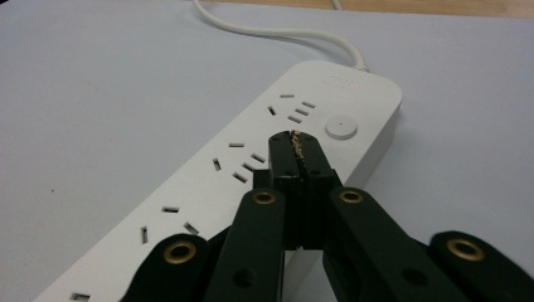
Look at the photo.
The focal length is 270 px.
> After a left-right flip of the image, is the round button at (340,127) to the right or left of the strip?
Left.
> If the items were listed from top to bottom as they appear in the image, would the round button at (340,127) come before the strip?
Yes.
> Interpolating halfway from the round button at (340,127) toward the strip, is the new point to the right or left of where you started?
Left.
> Counting pixel rows from the top of the image, which of the round button at (340,127) or the strip has the higher row index?
The strip.
